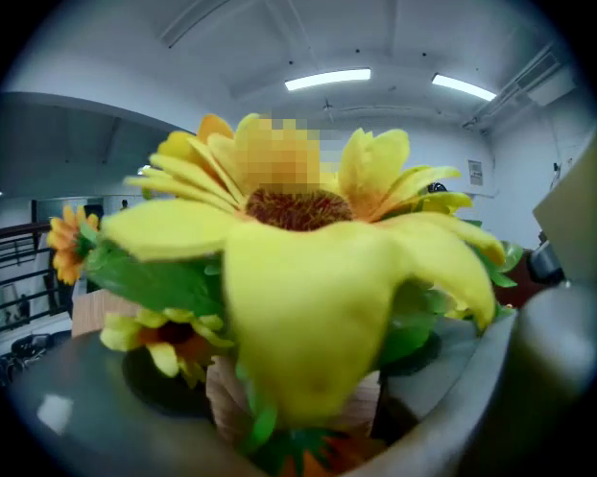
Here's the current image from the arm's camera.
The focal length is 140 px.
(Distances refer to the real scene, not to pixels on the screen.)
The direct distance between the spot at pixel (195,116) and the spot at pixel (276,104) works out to 1.72 m.
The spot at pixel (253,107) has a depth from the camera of 2.37 m.
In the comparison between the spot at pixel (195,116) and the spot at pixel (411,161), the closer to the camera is the spot at pixel (195,116).
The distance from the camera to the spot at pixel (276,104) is 2.31 m.
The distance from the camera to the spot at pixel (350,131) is 2.53 m.
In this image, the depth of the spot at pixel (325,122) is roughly 2.62 m.
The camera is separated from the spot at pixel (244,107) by 2.23 m.
